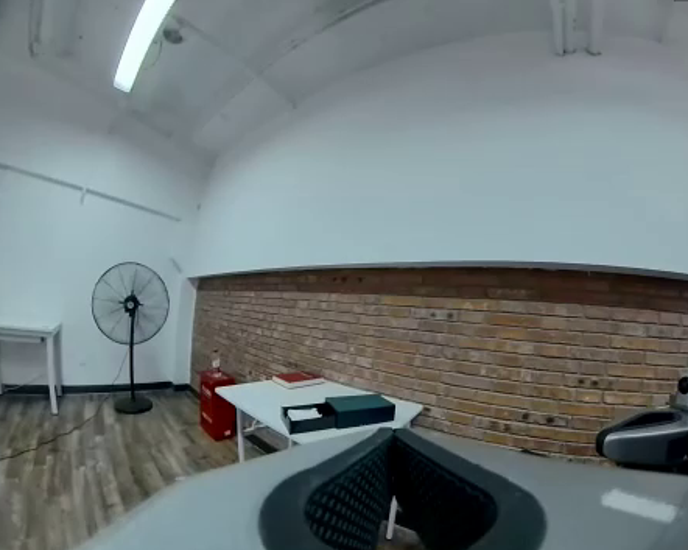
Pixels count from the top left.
* **straight-line distance pixel (349, 321) to the box at (340, 412):** 2.1 ft
* **straight-line distance pixel (209, 289) to pixel (601, 293):** 10.8 ft
* **straight-line distance pixel (386, 218) to pixel (455, 424):** 3.5 ft
* **straight-line distance pixel (262, 173) to pixel (201, 169):** 5.3 ft
* **the box at (340, 412) distance from lens:** 2.3 ft
* **closest to lens, pixel (262, 173) or pixel (455, 424):** pixel (455, 424)
* **camera distance difference pixel (386, 218) vs pixel (601, 293):** 1.8 ft
